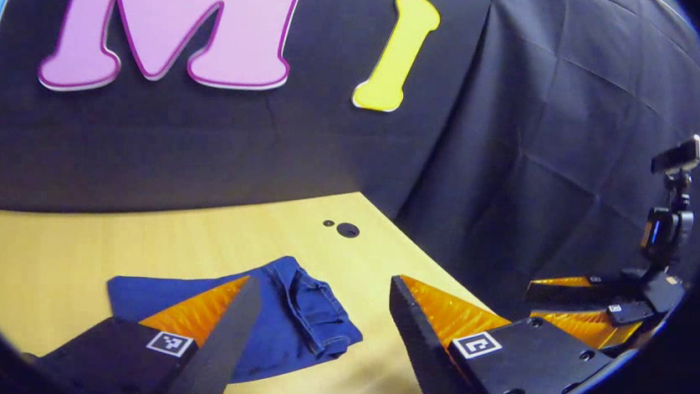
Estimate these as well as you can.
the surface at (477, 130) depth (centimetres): 61
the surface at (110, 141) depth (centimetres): 24
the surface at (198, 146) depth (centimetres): 34
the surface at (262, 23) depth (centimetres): 25
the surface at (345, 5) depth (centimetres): 29
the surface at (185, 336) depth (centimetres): 6
